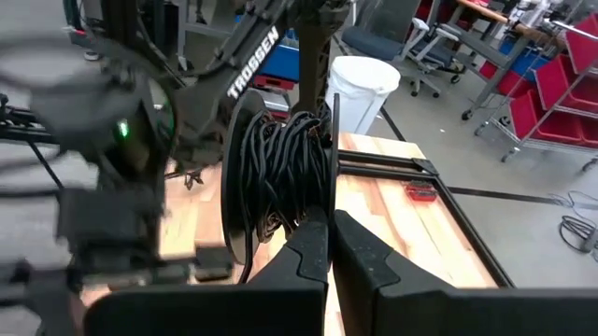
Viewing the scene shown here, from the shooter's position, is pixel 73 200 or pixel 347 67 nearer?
pixel 73 200

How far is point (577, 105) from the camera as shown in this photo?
8.323 ft

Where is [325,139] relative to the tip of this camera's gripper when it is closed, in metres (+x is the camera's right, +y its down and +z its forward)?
(0.000, -0.031, 0.014)

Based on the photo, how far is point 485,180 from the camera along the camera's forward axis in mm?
2496

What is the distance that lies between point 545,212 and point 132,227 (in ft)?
9.86

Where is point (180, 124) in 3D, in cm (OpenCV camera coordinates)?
(-11.5, -4.3, 29.0)

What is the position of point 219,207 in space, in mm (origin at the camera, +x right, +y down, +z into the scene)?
(-150, 70, 559)

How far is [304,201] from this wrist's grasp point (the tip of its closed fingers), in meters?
0.02

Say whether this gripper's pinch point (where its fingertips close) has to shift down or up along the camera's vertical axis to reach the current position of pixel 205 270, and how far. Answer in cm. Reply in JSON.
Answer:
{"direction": "down", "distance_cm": 6.0}

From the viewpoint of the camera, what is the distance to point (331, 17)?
1.311 feet

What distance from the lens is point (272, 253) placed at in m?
0.52

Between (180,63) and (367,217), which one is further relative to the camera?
(180,63)

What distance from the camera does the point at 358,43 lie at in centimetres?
263.1

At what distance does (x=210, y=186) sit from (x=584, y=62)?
308.0 cm

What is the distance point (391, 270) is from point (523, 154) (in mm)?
3780

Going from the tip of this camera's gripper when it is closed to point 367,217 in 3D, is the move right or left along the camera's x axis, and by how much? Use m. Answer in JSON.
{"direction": "right", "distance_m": 0.133}

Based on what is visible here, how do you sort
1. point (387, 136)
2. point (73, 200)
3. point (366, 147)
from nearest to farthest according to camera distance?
point (73, 200)
point (366, 147)
point (387, 136)

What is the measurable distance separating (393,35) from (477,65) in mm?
1355

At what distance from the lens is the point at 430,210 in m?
0.72

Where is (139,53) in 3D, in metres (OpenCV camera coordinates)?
(-0.261, -0.188, 0.486)

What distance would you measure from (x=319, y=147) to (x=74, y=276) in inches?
8.32

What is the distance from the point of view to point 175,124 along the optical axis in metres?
0.28

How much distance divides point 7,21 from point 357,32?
2803 millimetres

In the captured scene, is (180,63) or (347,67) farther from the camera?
(180,63)

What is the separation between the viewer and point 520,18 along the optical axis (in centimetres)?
279.3

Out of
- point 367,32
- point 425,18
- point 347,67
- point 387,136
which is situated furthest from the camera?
point 425,18

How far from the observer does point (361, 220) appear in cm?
63.3
